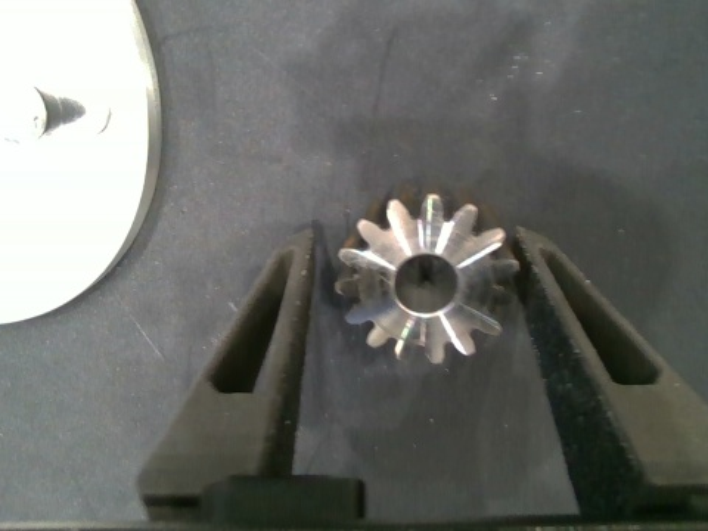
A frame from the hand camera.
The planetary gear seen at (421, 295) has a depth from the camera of 10.9cm.
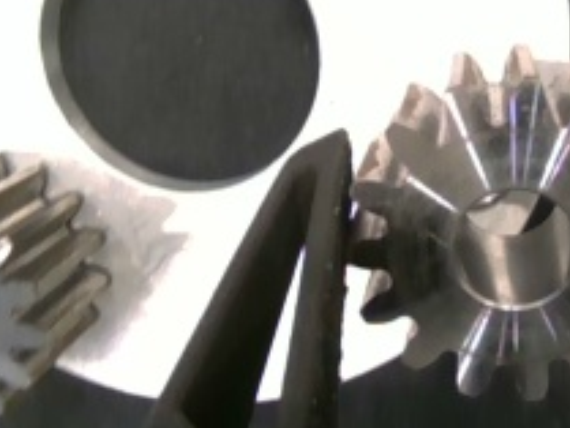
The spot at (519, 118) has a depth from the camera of 10.1cm.
